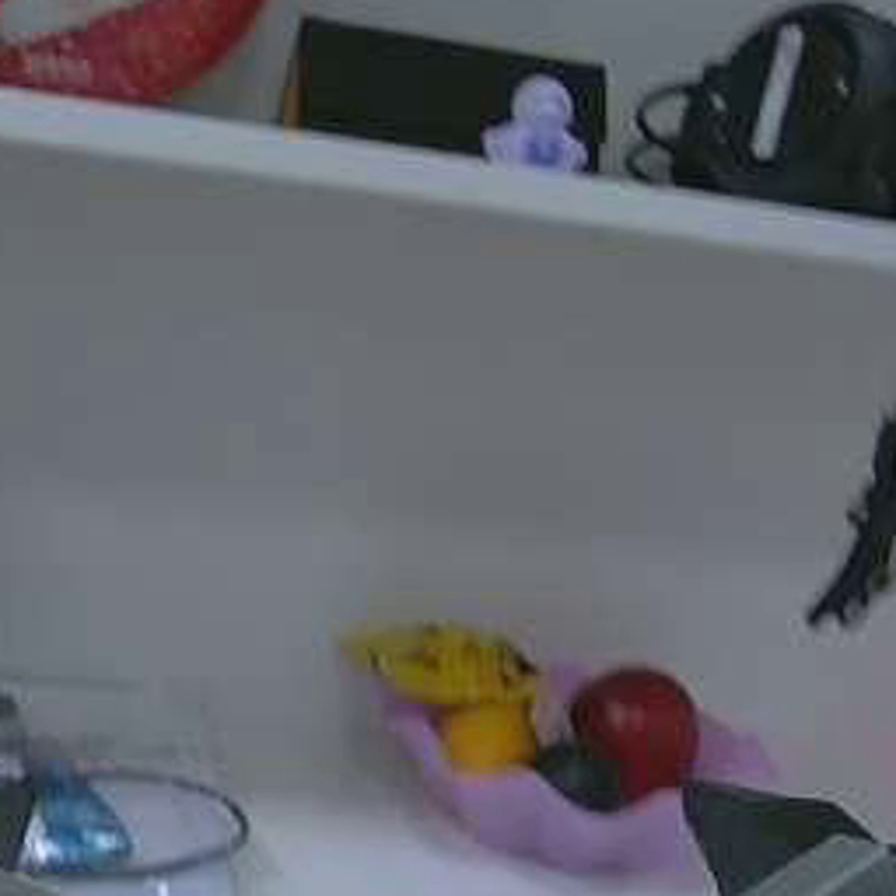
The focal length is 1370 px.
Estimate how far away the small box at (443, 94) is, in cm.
72.2
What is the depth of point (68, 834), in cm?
61.5
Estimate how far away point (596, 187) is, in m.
0.570
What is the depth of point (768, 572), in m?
0.888
